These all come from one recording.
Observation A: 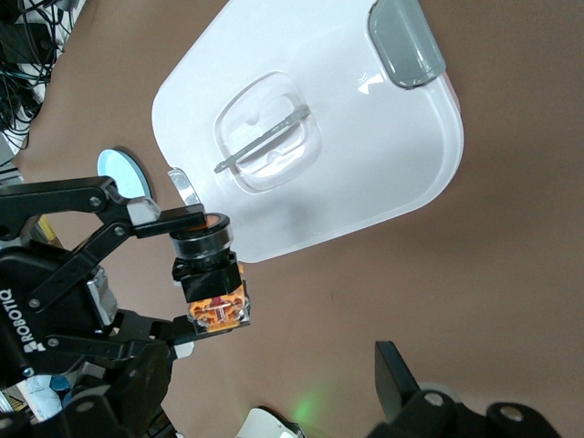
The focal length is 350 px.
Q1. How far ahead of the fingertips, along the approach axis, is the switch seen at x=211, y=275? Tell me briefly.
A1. Approx. 93 millimetres.

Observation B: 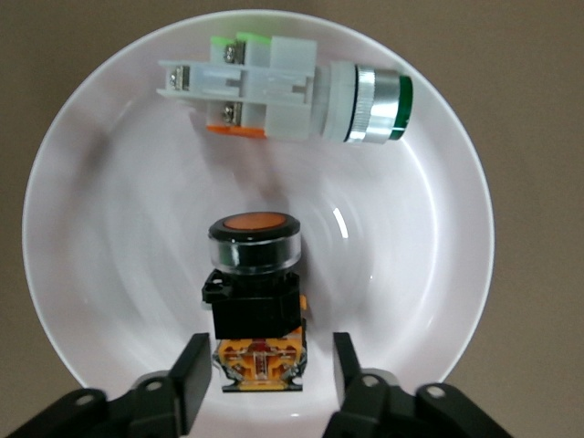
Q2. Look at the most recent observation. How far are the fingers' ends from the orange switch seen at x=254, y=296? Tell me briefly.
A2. Close to 48 millimetres.

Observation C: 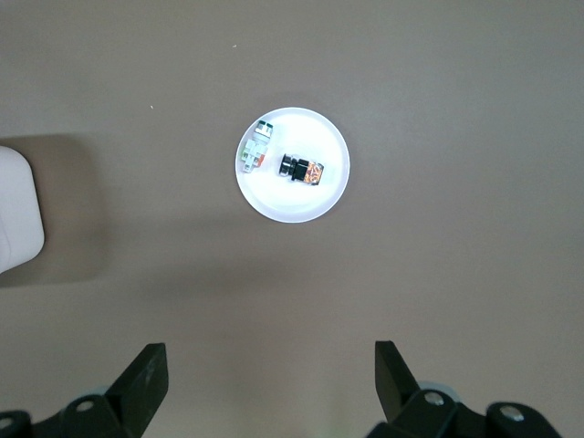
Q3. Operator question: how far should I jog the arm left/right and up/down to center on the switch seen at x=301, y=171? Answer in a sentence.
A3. That's 26 millimetres to the right and 90 millimetres up.

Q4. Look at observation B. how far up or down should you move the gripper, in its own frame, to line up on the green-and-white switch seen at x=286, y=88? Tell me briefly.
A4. A correction of 106 millimetres up.

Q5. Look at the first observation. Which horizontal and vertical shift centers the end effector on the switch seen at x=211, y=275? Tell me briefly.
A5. 47 millimetres to the left and 10 millimetres up, roughly.

